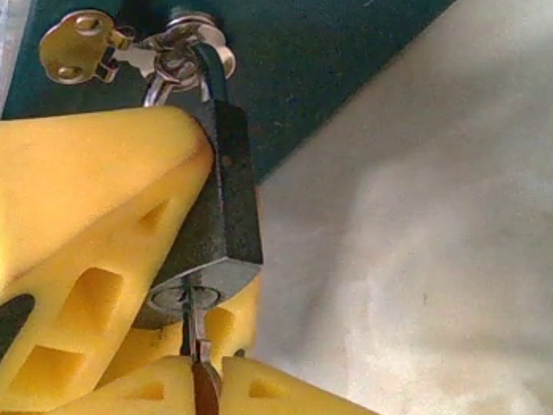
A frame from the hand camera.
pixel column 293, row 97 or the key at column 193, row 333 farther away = Pixel column 293, row 97
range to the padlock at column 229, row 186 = 96 millimeters
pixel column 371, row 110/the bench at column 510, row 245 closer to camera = The bench at column 510, row 245
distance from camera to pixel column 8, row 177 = 85 millimeters
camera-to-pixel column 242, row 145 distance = 98 millimeters
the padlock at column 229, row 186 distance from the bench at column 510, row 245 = 48 millimeters
